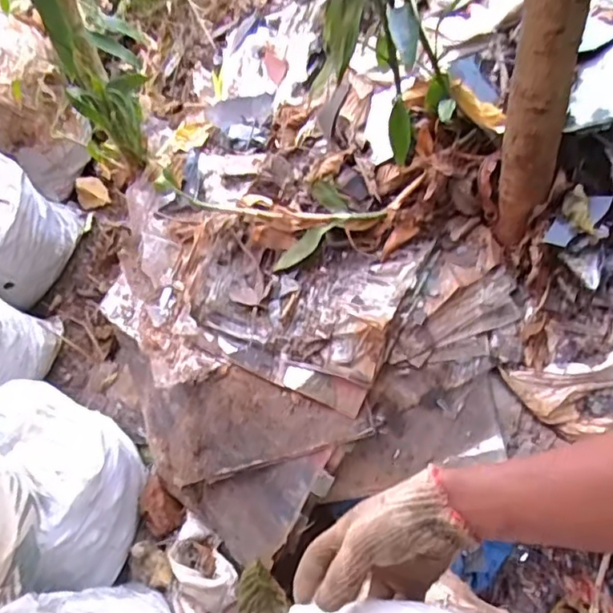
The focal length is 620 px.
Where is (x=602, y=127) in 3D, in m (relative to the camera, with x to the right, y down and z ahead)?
(0.445, -0.268, 0.929)

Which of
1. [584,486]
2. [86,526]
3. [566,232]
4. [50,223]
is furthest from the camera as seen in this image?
[50,223]

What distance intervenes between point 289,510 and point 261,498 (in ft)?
0.187

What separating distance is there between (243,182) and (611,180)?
659mm

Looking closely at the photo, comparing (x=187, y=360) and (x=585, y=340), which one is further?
(x=187, y=360)

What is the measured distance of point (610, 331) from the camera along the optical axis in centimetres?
94.6

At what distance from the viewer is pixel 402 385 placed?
1041 mm

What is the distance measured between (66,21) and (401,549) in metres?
1.026

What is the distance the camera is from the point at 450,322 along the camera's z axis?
40.49 inches

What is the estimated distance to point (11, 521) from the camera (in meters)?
0.838

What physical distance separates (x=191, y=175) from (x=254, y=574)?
0.774 m

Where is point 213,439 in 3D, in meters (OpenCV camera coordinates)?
(-0.164, 0.237, 1.103)

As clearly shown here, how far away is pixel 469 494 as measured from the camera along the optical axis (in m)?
0.468

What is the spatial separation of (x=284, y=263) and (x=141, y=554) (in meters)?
0.603

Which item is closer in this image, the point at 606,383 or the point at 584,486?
the point at 584,486

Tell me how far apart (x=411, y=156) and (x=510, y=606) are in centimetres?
84.4

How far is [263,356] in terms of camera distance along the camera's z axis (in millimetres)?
1075

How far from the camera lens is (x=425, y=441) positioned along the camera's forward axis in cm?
104.9

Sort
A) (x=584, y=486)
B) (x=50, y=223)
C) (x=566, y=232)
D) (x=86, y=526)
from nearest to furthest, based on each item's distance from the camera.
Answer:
(x=584, y=486) → (x=566, y=232) → (x=86, y=526) → (x=50, y=223)

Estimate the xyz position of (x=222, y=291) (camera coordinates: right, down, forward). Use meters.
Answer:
(-0.149, -0.026, 1.115)

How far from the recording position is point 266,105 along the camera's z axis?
1396mm

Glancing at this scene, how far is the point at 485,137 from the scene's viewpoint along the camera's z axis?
1052mm

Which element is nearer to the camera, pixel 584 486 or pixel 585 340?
pixel 584 486
